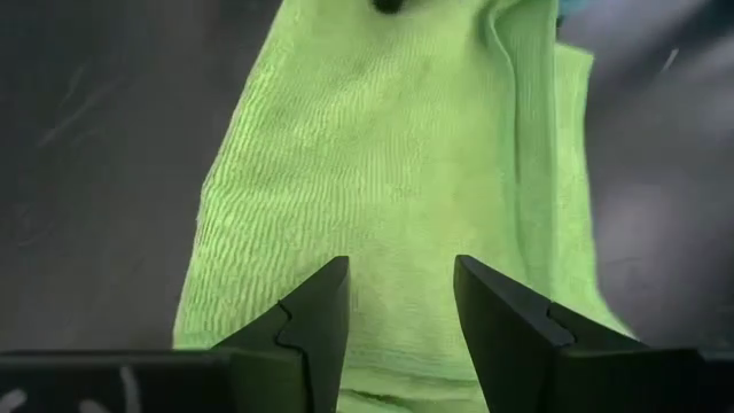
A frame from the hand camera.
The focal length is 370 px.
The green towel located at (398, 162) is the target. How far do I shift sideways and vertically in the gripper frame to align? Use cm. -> Go 0.2 cm right and 2.0 cm up.
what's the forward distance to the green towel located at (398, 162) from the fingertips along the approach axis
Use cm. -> I'd say 6.0 cm.
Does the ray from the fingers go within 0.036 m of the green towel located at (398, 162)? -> yes
